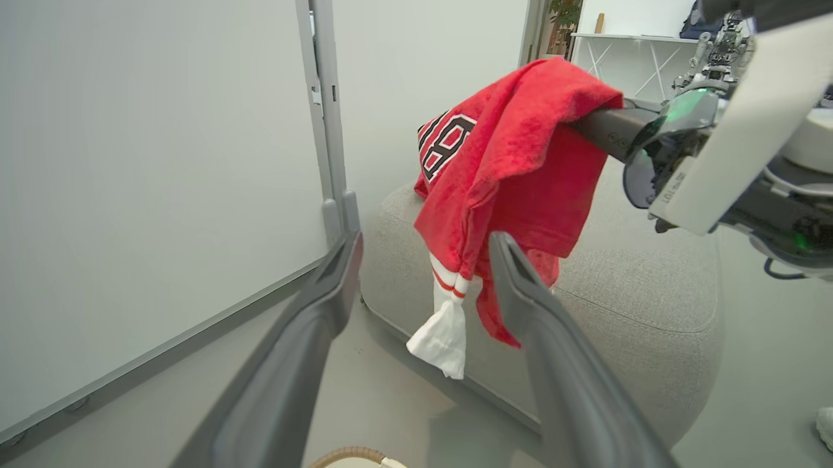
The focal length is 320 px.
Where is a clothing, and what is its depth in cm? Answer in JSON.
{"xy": [510, 164], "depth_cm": 16.5}
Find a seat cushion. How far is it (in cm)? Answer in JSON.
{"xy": [638, 286], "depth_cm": 38.0}
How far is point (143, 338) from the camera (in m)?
0.564
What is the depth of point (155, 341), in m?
0.584
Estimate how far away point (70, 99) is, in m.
0.398
